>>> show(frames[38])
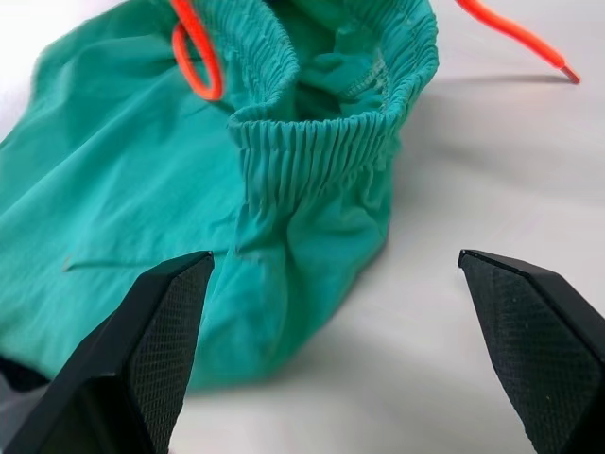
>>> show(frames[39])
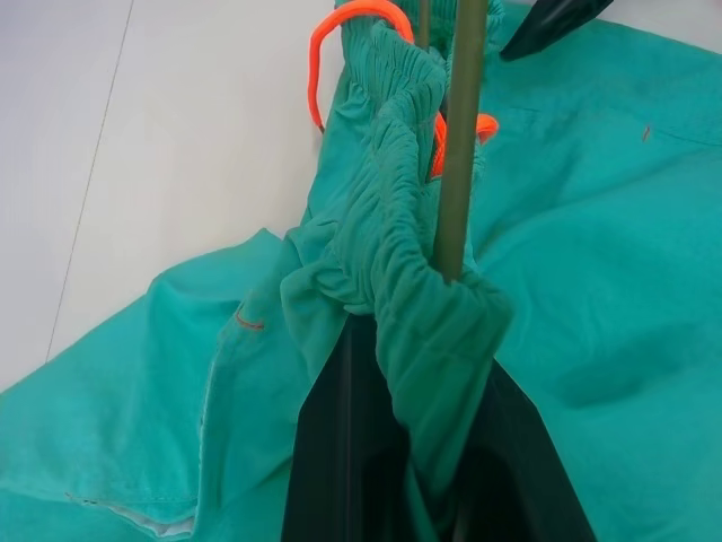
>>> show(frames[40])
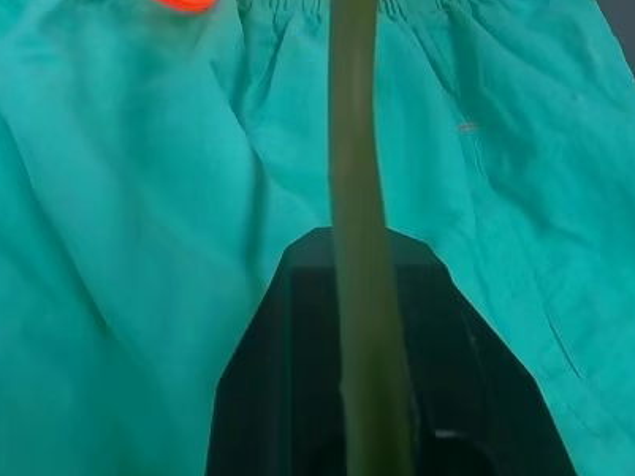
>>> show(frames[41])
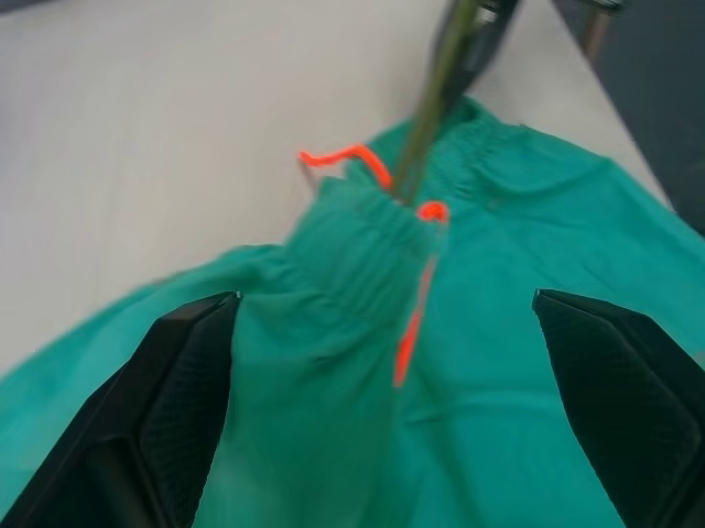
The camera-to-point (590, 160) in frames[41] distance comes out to 25.2 cm.
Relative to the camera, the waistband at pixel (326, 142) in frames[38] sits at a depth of 9.8 cm.
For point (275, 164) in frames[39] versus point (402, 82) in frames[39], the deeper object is point (275, 164) in frames[39].
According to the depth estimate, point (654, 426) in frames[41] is 6.3 cm from the camera.
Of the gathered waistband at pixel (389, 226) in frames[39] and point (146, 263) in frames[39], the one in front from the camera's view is the gathered waistband at pixel (389, 226) in frames[39].
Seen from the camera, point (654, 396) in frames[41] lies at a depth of 6.3 cm.
